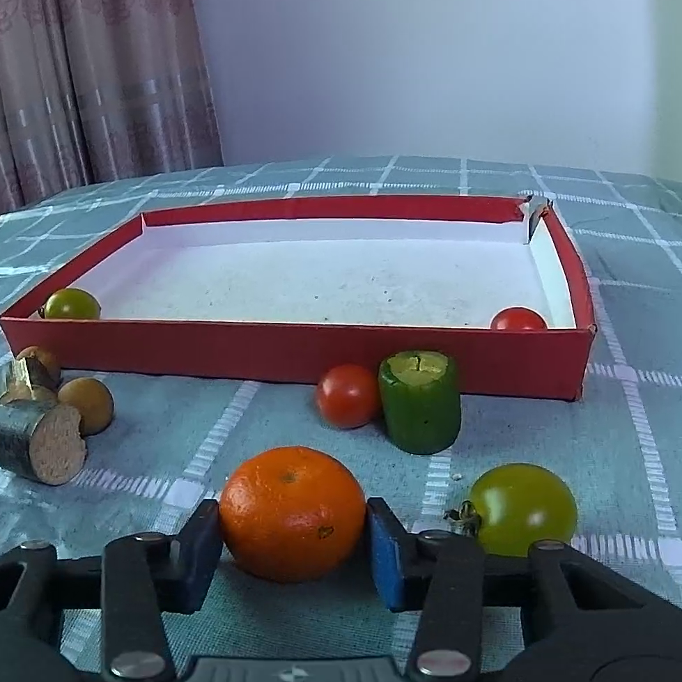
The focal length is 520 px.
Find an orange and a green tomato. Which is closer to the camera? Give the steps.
Orange: pixel (293, 521), depth ~ 12.3 cm
Green tomato: pixel (72, 304), depth ~ 28.6 cm
Compare the depths: 12.3 < 28.6
Closer to the camera: orange
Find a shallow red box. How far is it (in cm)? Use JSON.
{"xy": [297, 347], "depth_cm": 22.2}
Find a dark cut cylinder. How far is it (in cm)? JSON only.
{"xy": [37, 442], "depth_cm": 18.7}
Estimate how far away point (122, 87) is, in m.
1.098
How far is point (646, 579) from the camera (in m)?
0.129
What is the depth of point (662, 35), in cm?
63.5
